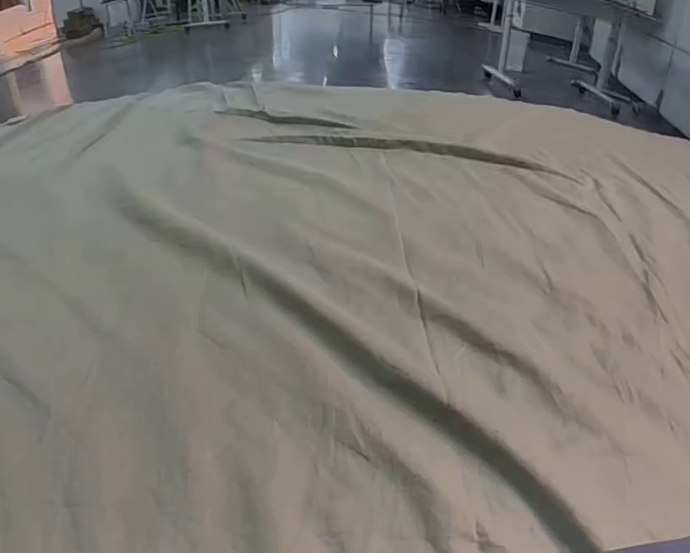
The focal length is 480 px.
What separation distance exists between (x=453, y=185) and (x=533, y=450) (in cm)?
30.9

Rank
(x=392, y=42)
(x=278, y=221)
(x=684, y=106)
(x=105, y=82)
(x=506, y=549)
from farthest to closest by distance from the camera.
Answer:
(x=392, y=42) > (x=105, y=82) > (x=684, y=106) > (x=278, y=221) > (x=506, y=549)

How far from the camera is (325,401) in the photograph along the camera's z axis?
0.25 meters

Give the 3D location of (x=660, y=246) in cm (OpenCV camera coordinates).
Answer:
(31.9, -5.0, 43.1)

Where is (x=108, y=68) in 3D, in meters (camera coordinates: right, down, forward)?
(-1.935, -1.900, 3.654)

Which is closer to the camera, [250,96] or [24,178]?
[24,178]

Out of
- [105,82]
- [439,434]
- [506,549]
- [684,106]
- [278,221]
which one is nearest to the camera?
[506,549]

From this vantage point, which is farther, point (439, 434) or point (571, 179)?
point (571, 179)

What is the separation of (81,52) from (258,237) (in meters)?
5.53

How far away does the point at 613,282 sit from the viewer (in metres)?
0.37

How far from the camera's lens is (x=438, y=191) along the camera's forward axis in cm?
46.3

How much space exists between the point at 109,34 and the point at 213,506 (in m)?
6.52

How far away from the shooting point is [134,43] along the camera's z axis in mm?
4471

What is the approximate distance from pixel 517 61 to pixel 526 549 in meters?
3.81

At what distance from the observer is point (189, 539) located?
0.598 ft

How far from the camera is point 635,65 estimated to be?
3345 mm

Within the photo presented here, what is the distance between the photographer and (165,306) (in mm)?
312

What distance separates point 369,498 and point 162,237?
27.7 centimetres

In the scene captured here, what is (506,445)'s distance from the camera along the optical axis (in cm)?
23.1

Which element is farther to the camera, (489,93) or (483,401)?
(489,93)

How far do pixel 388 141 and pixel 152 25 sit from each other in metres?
5.87

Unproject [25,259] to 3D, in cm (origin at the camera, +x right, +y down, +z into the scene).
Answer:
(-27.7, -3.0, 36.6)

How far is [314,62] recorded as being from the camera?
10.762 feet
